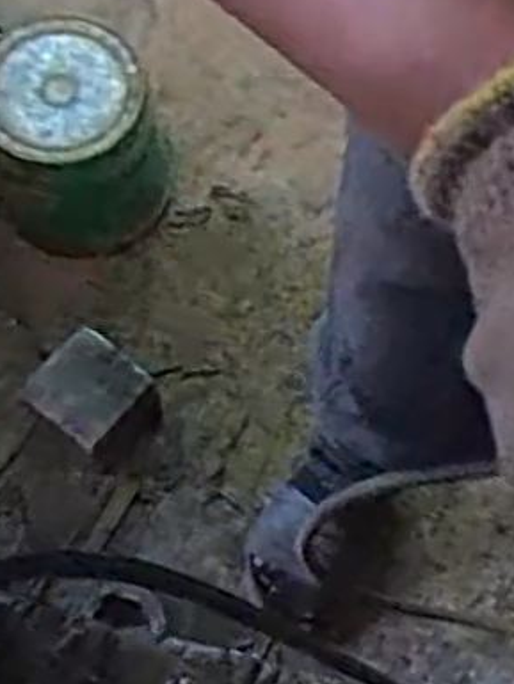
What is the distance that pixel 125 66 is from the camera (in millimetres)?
1148

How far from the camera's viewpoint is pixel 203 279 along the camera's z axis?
4.143 feet

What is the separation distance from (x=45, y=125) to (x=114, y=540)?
421mm

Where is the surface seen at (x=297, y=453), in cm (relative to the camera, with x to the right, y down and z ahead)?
(4.2, 11.6, 114.5)

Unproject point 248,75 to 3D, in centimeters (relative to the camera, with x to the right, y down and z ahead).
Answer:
(-0.9, -31.5, 136.0)

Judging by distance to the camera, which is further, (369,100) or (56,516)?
(56,516)

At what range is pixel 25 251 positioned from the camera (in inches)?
50.73

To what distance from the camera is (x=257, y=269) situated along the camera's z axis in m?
1.268

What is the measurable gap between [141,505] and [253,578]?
142 millimetres

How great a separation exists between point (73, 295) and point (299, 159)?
30.6cm

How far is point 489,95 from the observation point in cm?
25.1

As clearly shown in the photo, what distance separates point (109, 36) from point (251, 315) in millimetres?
323

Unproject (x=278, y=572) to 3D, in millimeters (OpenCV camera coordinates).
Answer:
(21, 229, 1094)

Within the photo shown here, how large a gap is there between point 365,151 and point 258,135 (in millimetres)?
784

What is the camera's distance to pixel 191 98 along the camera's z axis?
134.4 cm

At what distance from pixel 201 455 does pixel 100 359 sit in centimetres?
15.3

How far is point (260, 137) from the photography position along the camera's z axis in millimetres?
1333

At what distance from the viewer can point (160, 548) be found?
1143mm

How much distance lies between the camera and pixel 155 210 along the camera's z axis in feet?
4.225
